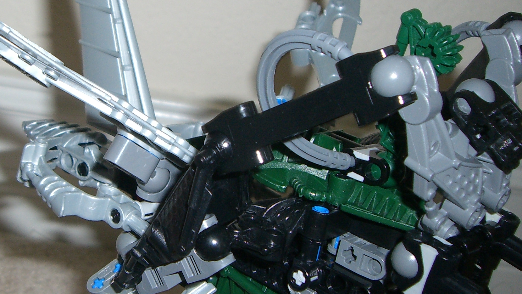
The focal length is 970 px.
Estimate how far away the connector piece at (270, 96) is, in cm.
26.9
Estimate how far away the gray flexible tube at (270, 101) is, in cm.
26.9
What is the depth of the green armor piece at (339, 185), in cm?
29.6
